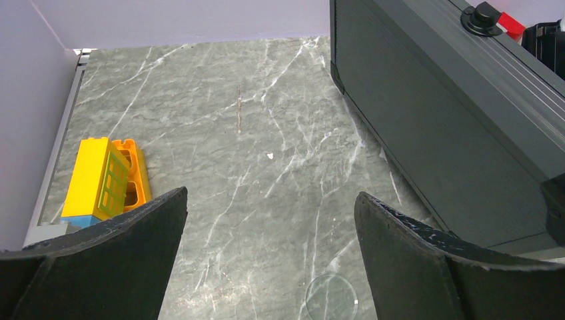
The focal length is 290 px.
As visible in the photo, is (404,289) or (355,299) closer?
(404,289)

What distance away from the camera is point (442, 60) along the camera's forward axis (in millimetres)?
216

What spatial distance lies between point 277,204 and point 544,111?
303 mm

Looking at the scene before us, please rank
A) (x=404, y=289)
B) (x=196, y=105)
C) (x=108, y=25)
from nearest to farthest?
(x=404, y=289) < (x=196, y=105) < (x=108, y=25)

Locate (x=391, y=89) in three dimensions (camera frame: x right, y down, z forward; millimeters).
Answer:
(117, -78, 306)

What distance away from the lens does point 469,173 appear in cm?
24.9

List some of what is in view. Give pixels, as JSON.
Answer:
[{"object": "clear disc", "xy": [331, 297]}]

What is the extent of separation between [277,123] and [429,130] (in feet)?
0.830

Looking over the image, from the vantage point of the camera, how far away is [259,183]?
1.397 feet

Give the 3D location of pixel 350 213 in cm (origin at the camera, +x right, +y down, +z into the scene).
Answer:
(9.8, 7.2, 40.7)

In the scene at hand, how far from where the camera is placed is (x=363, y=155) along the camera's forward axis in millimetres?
453

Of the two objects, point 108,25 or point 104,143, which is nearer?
point 104,143

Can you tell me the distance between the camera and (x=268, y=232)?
392 millimetres

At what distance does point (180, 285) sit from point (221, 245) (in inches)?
2.69

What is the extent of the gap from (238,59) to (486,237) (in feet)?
1.551

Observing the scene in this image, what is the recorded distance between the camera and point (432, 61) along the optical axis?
22.3 centimetres

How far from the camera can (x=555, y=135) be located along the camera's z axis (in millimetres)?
172

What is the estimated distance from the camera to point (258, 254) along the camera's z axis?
0.377 m
